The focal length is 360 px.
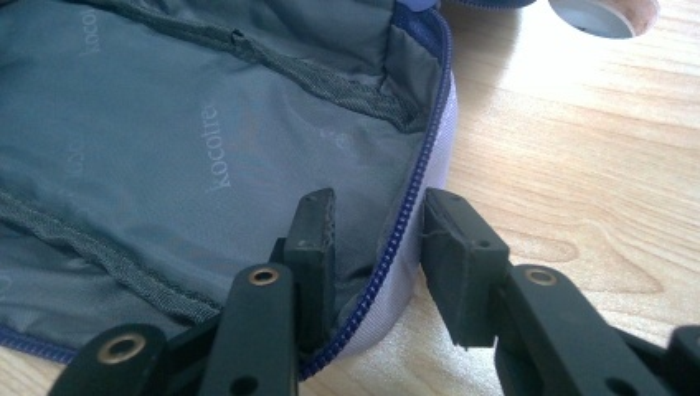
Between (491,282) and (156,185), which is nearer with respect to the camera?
(491,282)

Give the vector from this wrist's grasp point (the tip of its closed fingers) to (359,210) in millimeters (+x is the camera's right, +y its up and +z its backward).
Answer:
(-6, 3, 9)

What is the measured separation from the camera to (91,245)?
0.321ft

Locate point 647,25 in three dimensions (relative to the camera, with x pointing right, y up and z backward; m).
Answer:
(0.138, 0.079, -0.164)

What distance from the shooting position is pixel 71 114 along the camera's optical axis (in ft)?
0.421

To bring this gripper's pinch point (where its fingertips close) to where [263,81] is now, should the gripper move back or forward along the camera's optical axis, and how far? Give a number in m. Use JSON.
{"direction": "forward", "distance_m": 0.023}

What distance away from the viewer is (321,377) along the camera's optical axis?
10.2 centimetres

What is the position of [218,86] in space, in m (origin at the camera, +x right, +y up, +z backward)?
(-0.049, 0.042, -0.134)

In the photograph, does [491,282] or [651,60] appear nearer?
[491,282]

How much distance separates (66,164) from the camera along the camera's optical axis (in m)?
0.115

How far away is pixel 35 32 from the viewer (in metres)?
0.150

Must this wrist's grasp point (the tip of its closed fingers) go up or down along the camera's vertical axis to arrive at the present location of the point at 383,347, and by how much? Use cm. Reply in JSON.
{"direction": "down", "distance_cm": 3.8}

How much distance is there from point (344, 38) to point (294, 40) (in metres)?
0.025

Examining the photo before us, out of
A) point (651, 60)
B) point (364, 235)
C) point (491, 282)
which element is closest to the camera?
point (491, 282)

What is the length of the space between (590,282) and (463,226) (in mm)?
68

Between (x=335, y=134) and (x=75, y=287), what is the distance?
8.5cm

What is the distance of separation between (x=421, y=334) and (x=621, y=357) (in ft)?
0.205

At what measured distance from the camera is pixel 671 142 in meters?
0.135

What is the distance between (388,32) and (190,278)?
0.095m

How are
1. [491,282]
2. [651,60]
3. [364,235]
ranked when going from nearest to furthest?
[491,282] < [364,235] < [651,60]

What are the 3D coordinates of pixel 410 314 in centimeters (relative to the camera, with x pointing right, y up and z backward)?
(1.8, -3.5, -10.9)

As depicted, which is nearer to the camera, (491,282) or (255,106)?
(491,282)

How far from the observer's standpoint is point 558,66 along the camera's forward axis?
0.152 metres

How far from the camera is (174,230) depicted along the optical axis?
0.100m

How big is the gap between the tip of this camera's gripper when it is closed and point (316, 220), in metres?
0.035

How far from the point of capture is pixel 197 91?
5.24 inches

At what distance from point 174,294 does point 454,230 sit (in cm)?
7.2
